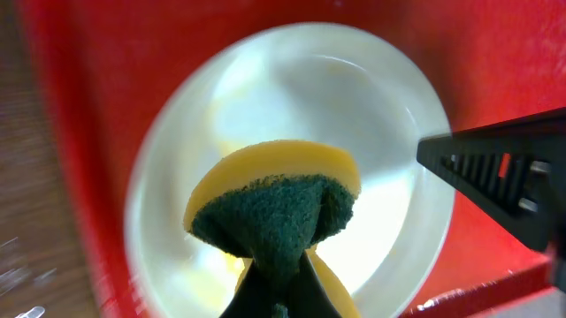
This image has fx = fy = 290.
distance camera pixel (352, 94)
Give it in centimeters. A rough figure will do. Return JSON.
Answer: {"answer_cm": 19}
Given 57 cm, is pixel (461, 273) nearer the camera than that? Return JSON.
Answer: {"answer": true}
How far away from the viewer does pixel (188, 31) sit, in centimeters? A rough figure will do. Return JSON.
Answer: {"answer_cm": 16}
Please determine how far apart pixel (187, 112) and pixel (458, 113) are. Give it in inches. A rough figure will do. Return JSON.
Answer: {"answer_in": 8}
